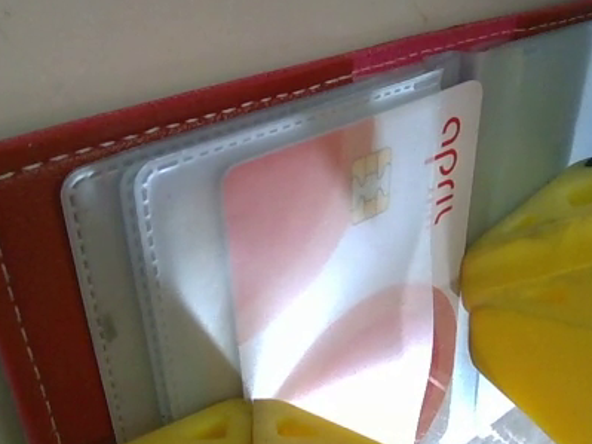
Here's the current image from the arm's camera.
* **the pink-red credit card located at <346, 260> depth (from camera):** 9.6cm
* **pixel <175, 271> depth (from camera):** 7.6cm
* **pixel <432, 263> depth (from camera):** 11.2cm
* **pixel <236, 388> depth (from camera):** 9.1cm
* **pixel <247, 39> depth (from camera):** 7.9cm
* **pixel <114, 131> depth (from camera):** 6.9cm
